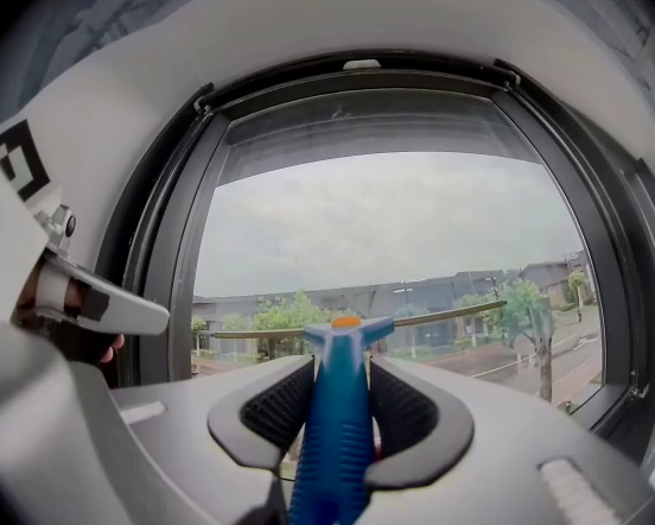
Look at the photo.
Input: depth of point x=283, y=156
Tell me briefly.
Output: Estimated at 35.7 centimeters.
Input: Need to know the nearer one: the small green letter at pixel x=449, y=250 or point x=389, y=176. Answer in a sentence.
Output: This image doesn't seem to have a small green letter in it.
